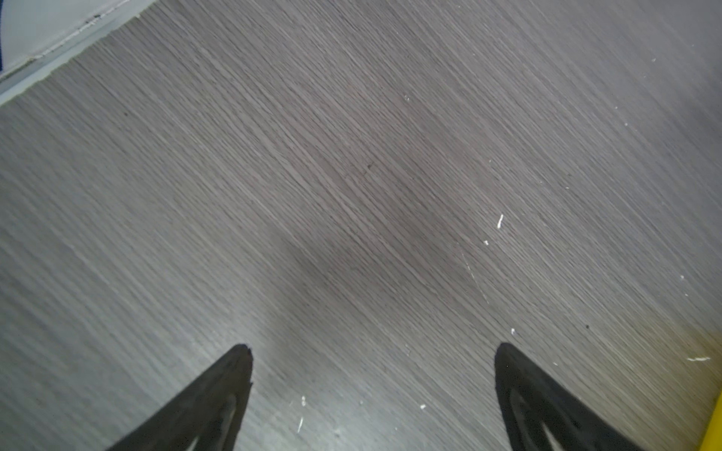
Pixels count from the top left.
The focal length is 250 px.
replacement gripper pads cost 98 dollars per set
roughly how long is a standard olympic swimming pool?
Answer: 50 metres
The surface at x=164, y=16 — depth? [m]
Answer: 0.149 m
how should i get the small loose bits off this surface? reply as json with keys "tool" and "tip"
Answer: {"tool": "soft brush or damp cloth", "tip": "wipe gently along the surface, since the bits look too tiny to pick up one by one"}
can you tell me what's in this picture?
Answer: a mostly empty grey-brown streaky surface scattered with tiny pale specks, with two dark gripper fingers at the bottom, a bit of something yellow at the lower right and a whitish object at the top left corner.
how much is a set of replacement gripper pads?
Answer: 98 dollars
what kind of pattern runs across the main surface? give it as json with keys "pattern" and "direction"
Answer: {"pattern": "fine wood-grain streaks", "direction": "diagonal, from upper left to lower right"}
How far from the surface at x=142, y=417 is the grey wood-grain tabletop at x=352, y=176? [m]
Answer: 0.155 m
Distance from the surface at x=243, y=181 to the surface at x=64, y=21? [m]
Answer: 0.124 m
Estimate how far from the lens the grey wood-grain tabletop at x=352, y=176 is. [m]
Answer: 0.156 m
